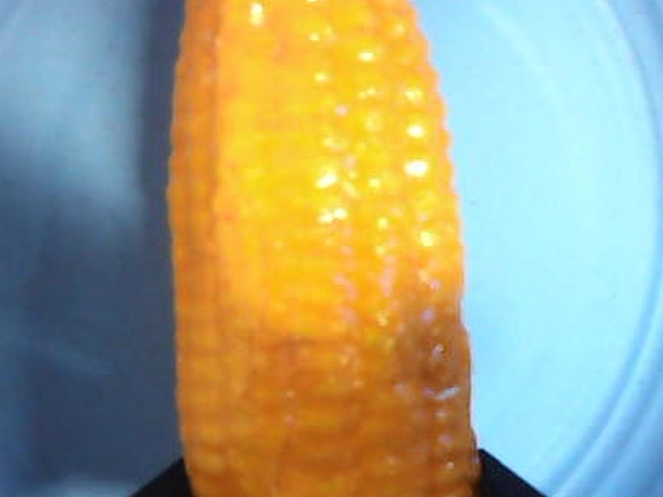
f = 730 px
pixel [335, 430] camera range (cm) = 9.6
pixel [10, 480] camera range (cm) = 12.7
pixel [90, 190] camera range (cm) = 13.1
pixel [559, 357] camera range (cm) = 18.4
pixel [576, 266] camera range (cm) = 18.2
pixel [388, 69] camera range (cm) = 10.8
